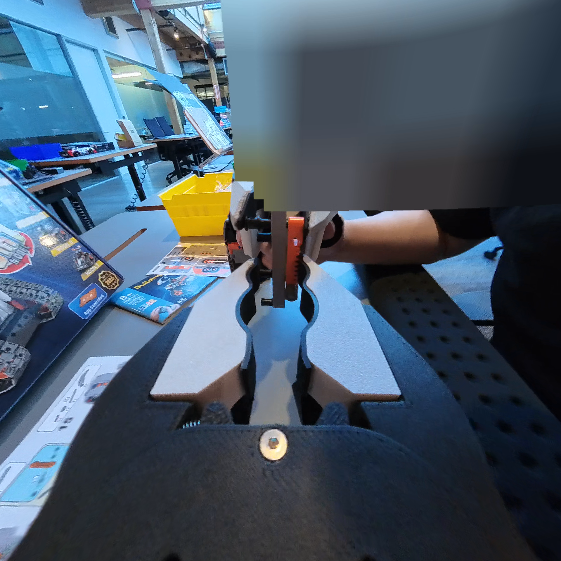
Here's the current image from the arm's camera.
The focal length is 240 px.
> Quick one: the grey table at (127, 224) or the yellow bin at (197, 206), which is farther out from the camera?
the grey table
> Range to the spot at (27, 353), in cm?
24.3cm
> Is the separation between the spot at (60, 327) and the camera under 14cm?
nope
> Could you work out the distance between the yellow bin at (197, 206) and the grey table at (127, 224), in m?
0.297m
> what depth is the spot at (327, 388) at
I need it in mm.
67mm
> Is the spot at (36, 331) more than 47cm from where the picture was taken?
nope
